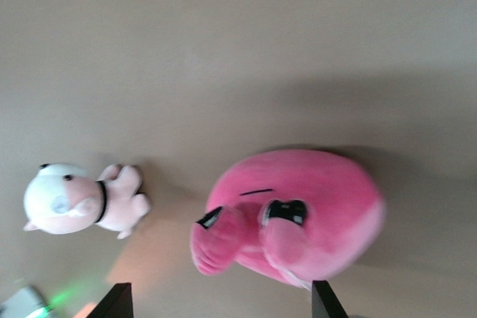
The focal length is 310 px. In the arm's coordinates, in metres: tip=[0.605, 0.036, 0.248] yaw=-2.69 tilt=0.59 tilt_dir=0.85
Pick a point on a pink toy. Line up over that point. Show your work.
Pink toy: pixel (64, 201)
Where the gripper would land: (281, 226)
Error right in the picture: about -0.357 m
Error up in the picture: about -0.068 m, ignoring height (the point only appears above the landing spot because of the viewpoint)
Picture right, in the arm's axes = (cos(yaw), sin(yaw)) = (cos(-2.69), sin(-2.69)) = (-0.900, -0.436)
Picture up, in the arm's axes = (-sin(yaw), cos(yaw)) = (0.436, -0.900)
Move = error right * picture right + error up * picture up = -0.357 * (-0.900, -0.436) + (-0.068) * (0.436, -0.900) = (0.292, 0.217) m
New position = tip + move = (0.605, 0.036) + (0.292, 0.217) = (0.897, 0.253) m
Length of the move = sqrt(0.292^2 + 0.217^2) = 0.364 m
Lined up already (within 0.02 m)? 0.364 >= 0.02, so no
